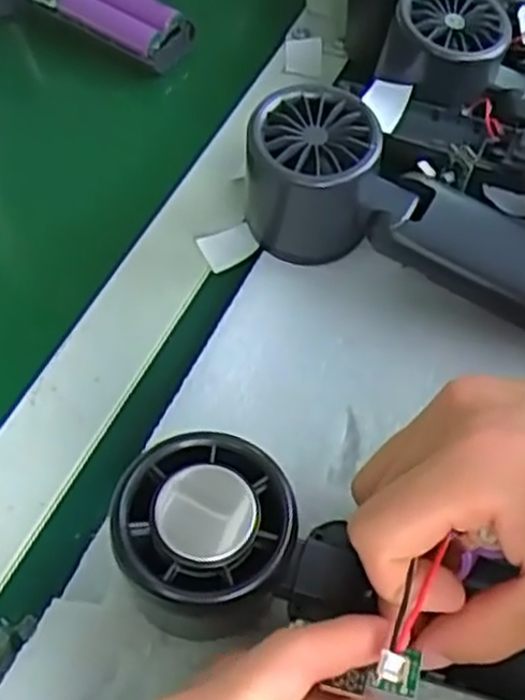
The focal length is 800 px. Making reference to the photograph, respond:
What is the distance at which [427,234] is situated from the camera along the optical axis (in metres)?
0.320

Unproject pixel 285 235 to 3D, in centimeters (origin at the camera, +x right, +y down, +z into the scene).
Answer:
(1.0, -4.8, 34.2)

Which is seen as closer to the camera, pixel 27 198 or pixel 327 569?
pixel 327 569

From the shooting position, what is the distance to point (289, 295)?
0.350 metres

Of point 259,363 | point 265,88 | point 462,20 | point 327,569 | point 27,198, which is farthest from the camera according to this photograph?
point 27,198

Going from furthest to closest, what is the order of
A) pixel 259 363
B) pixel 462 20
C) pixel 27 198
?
pixel 27 198 → pixel 462 20 → pixel 259 363

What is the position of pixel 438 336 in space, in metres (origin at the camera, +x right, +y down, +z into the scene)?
(0.073, -0.005, 0.329)

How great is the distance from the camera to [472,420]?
212mm

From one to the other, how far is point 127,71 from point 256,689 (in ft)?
1.259

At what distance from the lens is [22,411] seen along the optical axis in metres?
0.334

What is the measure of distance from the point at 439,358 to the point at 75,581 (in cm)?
16.6

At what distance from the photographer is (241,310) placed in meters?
0.349

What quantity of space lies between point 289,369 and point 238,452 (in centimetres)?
8.8

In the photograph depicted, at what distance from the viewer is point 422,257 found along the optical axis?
32.0 cm

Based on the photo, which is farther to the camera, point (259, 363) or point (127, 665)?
point (259, 363)

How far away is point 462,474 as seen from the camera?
204mm

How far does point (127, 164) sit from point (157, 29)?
1.359ft

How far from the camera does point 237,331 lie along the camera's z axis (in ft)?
1.127

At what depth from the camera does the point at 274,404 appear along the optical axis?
319 millimetres

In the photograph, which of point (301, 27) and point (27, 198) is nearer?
point (301, 27)

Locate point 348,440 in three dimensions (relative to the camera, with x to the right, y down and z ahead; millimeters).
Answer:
(34, 36, 310)

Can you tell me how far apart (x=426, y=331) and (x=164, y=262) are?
12.3cm

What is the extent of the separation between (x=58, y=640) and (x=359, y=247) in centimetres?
19.9
